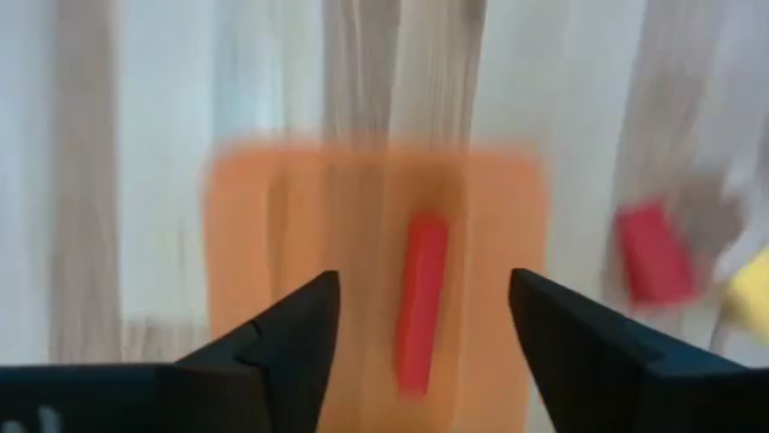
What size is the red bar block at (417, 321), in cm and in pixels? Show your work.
Real size ≈ 10.3 cm
Opposite edges: (408, 396), (431, 212)
Size in pixels = √((431 - 408)² + (396 - 212)²) = 185 px
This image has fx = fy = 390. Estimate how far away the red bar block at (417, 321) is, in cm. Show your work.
Depth = focal length × real size / size in pixels = 390 × 10.3 / 185 = 21.7 cm
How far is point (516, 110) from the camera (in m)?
0.21
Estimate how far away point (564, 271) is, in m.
0.23
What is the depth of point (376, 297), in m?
0.22
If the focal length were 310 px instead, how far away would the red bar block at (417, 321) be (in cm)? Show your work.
Depth = focal length × real size / size in pixels = 310 × 10.3 / 185 = 17.3 cm
